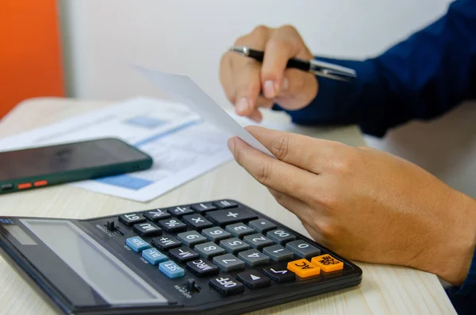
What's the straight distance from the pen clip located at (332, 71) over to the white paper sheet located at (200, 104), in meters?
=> It's about 0.179 meters.
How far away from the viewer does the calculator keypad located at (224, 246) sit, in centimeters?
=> About 43.2 centimeters.
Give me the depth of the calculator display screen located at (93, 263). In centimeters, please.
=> I'd say 40.5 centimeters.
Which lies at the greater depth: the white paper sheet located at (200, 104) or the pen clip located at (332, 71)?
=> Probably the pen clip.
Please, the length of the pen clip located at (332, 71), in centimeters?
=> It measures roughly 3.9 centimeters.
